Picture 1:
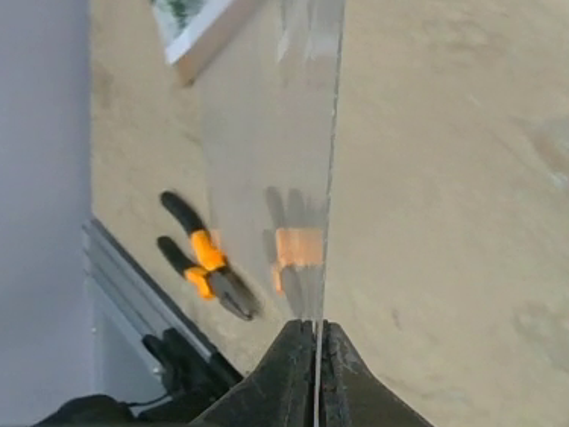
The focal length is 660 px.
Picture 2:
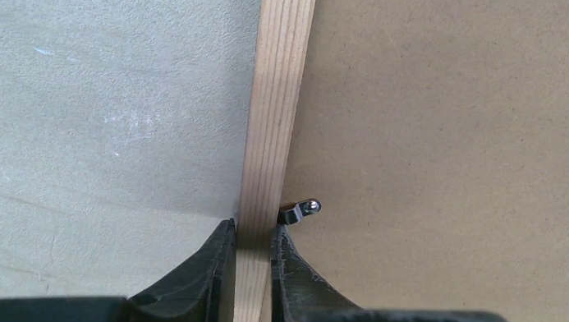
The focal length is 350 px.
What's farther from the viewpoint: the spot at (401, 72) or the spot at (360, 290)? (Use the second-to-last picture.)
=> The spot at (360, 290).
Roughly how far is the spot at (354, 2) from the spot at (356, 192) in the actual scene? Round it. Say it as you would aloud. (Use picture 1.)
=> Four inches.
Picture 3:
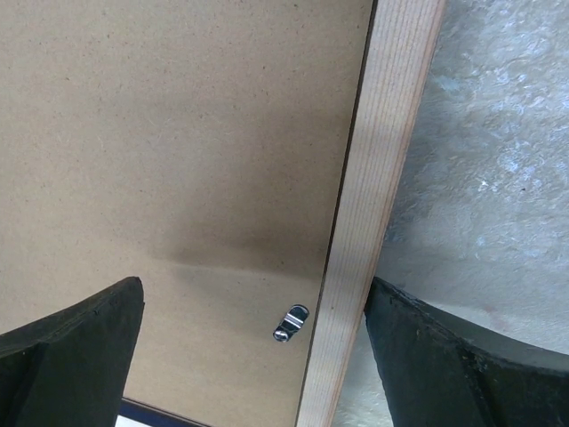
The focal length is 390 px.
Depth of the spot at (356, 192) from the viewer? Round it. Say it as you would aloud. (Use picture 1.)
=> Fifteen inches.
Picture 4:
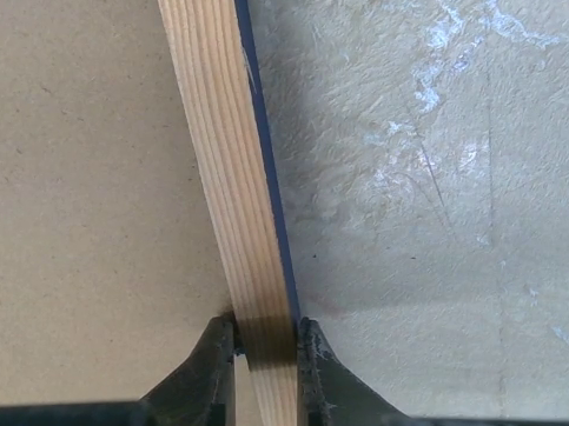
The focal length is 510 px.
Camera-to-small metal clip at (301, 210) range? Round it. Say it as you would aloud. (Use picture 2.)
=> Six inches.
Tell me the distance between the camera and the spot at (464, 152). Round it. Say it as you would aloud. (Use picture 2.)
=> Six inches.
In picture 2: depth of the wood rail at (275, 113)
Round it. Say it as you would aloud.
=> Five inches.
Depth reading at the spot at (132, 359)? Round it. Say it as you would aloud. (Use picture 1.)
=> Twenty-eight inches.
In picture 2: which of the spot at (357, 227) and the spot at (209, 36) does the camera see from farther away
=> The spot at (357, 227).
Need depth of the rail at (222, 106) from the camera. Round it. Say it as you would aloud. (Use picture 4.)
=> Four inches.
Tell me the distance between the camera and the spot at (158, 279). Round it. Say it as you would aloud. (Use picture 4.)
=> Six inches.
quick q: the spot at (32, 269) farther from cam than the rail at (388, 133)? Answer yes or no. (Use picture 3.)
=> Yes.
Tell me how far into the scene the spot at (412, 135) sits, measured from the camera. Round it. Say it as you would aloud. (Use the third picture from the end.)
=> Five inches.
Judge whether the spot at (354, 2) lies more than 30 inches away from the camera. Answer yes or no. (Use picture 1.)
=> No.
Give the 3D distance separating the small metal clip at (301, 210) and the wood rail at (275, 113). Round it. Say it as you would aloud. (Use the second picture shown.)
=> Two inches.
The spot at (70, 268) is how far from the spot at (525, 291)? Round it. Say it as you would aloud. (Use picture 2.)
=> Nine inches.
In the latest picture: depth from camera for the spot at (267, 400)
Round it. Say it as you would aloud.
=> Three inches.
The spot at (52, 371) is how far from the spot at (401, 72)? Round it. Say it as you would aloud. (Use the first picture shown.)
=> Twenty-five inches.
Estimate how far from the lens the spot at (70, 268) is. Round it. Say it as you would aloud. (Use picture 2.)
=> Seven inches.
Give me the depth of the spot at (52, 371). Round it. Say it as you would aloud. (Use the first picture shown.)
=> Thirty-two inches.
